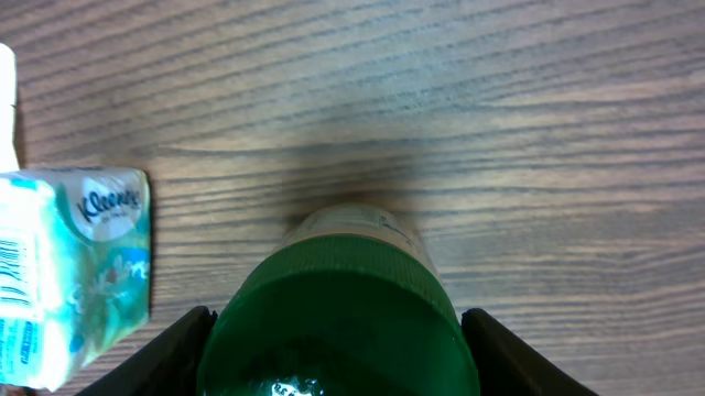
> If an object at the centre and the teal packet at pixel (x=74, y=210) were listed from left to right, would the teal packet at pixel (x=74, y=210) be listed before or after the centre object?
before
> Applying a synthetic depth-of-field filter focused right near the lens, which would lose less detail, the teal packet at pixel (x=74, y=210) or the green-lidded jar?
the green-lidded jar
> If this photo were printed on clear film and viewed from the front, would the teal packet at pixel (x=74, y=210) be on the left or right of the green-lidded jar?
left
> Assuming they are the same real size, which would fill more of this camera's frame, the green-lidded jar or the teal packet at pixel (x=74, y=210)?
the green-lidded jar
